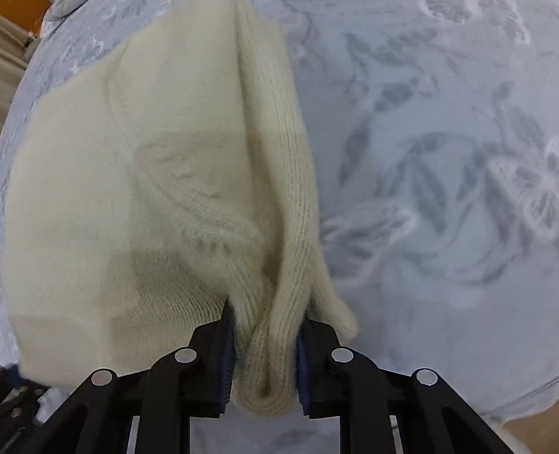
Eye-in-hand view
closest between the surface at x=389, y=174 and the surface at x=217, y=265 ... The surface at x=217, y=265.
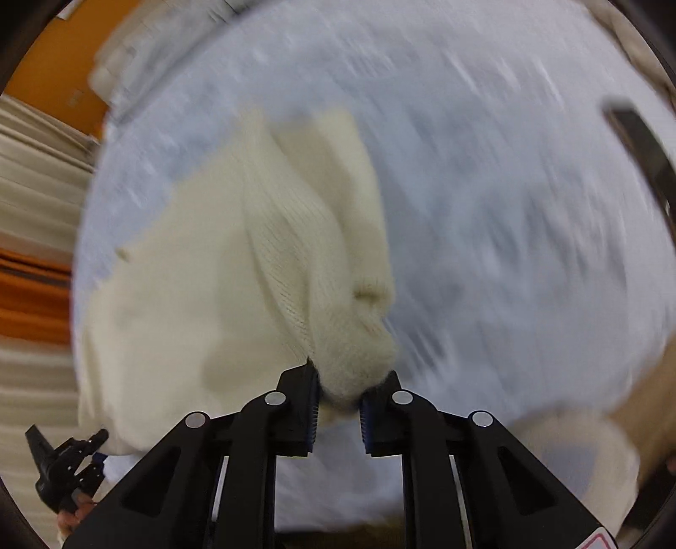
closest between the surface at x=448, y=381 and the surface at x=251, y=69 ... The surface at x=448, y=381.
